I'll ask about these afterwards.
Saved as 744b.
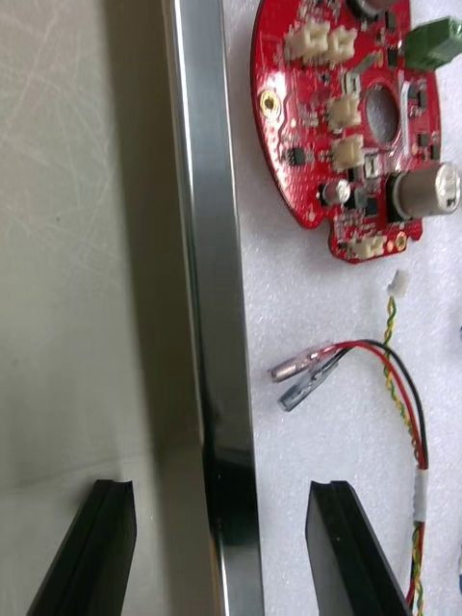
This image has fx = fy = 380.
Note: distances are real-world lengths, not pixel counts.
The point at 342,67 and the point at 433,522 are 20.0 centimeters apart.
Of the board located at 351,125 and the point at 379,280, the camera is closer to the board located at 351,125.
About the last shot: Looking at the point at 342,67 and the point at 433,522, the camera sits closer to the point at 342,67.
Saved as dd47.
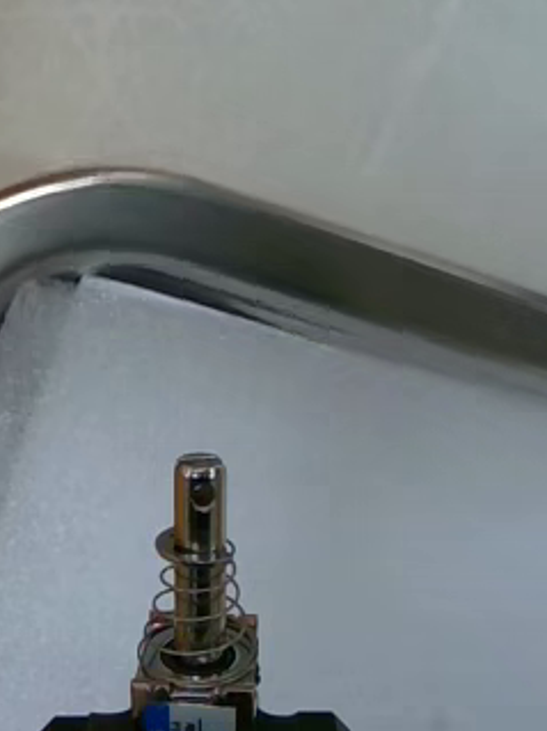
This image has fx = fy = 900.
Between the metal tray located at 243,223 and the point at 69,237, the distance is 2.5 centimeters.
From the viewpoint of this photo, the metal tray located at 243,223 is 12.8 centimeters away.
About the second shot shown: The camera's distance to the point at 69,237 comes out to 12.5 centimeters.
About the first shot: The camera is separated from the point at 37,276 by 9.3 centimeters.
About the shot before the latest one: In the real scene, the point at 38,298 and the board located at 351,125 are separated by 10.0 centimeters, point to point.
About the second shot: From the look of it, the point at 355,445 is 16.9 centimeters from the camera.
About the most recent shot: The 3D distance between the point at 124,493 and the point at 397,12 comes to 9.7 centimeters.
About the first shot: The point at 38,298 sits 9.4 centimeters from the camera.
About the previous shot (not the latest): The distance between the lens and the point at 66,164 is 9.4 centimeters.
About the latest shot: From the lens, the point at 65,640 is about 16.6 centimeters away.
